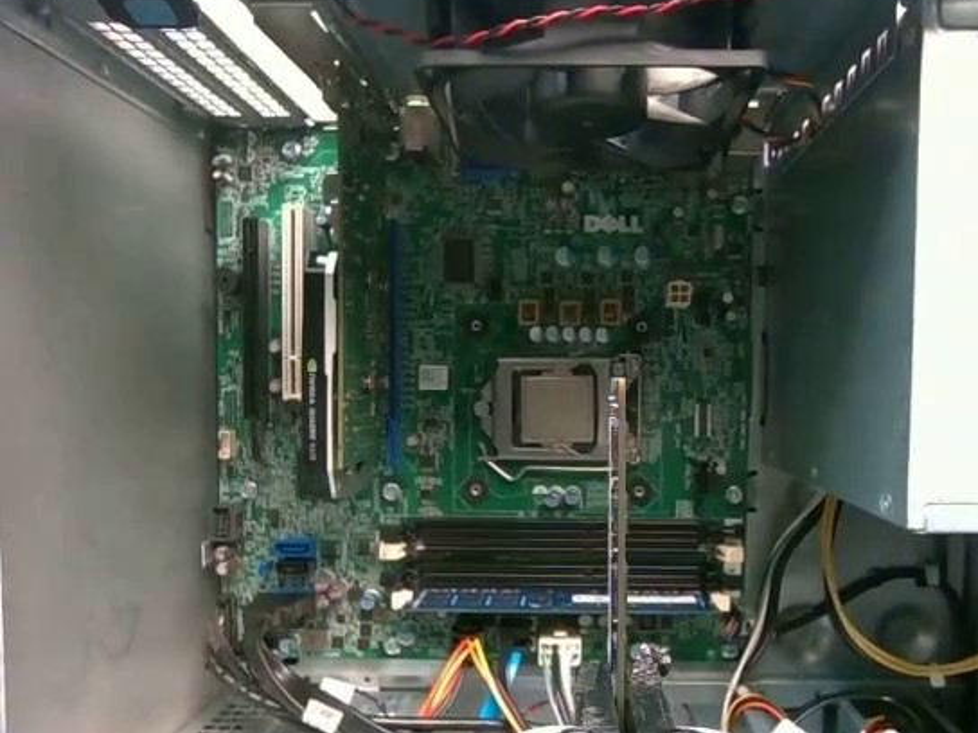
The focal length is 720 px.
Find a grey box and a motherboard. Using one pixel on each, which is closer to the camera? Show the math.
Grey box: pixel (960, 223), depth ≈ 18.2 cm
Motherboard: pixel (428, 318), depth ≈ 32.5 cm
Depths: 18.2 < 32.5
Closer: grey box
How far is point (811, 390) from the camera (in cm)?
26.6
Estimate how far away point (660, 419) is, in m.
0.327
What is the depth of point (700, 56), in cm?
17.9
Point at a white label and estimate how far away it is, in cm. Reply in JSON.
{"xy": [320, 717], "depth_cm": 26.0}
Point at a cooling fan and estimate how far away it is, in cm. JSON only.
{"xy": [653, 90], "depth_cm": 22.1}
